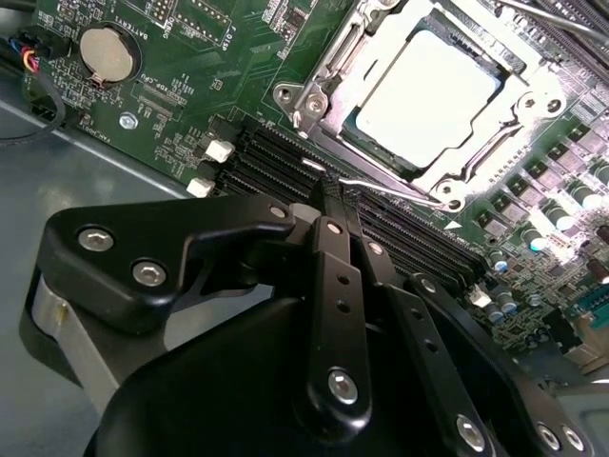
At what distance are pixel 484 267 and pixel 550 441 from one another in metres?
0.126

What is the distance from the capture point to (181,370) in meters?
0.061

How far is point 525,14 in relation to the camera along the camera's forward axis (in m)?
0.133

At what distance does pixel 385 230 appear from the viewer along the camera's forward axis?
187 mm

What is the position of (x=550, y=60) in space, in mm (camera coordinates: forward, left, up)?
(141, -93, 63)

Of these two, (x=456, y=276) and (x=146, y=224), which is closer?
(x=146, y=224)

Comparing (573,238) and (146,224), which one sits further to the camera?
(573,238)

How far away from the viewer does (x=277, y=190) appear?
178 millimetres

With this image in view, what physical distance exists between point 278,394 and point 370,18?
0.128 meters

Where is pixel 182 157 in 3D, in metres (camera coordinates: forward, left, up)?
(0.174, 0.055, 0.032)

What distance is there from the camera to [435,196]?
172 millimetres

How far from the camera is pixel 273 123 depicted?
162 mm

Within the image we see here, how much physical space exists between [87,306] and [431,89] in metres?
0.133

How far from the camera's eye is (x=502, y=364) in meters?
0.093

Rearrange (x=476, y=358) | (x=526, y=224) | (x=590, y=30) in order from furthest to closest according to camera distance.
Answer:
(x=526, y=224), (x=590, y=30), (x=476, y=358)

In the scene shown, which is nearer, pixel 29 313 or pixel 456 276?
pixel 29 313

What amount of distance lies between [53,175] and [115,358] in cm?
12.4

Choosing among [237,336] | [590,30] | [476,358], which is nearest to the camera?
[237,336]

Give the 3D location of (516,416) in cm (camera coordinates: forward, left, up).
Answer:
(7.9, -4.5, -4.0)

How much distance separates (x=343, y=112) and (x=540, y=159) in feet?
0.298

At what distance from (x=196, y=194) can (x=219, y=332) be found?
104mm

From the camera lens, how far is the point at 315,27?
0.140m

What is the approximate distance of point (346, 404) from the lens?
0.060m
